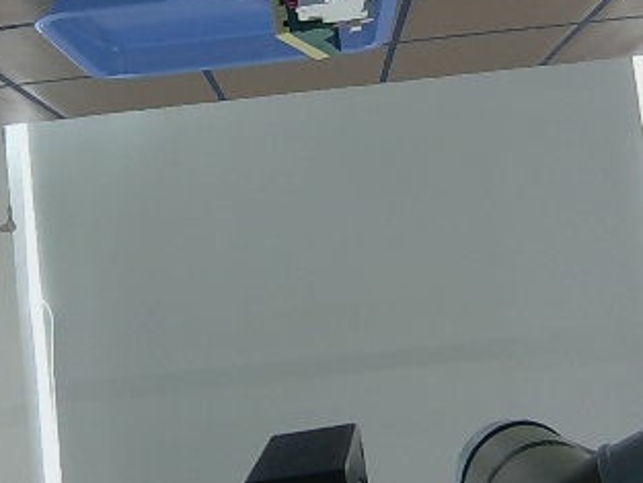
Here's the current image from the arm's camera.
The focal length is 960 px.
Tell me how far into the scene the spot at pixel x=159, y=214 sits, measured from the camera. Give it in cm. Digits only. 261
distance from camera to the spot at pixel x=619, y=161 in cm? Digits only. 261
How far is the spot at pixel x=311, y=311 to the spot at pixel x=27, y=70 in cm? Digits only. 159
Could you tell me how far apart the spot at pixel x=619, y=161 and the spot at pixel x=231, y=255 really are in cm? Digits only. 109
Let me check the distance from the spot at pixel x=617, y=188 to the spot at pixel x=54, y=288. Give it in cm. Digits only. 156
